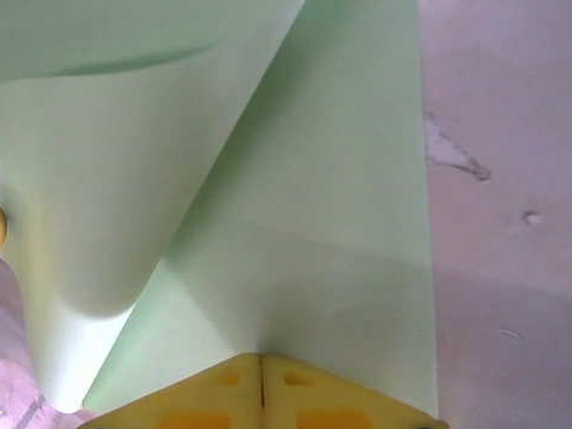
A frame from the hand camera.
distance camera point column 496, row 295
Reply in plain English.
Around 0.06 metres.
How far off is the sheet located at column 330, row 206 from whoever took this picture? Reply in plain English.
0.07 metres, roughly.
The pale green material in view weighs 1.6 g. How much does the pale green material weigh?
The pale green material weighs 1.6 g.
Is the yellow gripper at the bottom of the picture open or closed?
It is closed.
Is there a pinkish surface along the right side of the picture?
Yes, there is.
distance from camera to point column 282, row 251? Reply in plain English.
0.08 metres from the camera.
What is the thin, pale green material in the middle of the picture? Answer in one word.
Paper
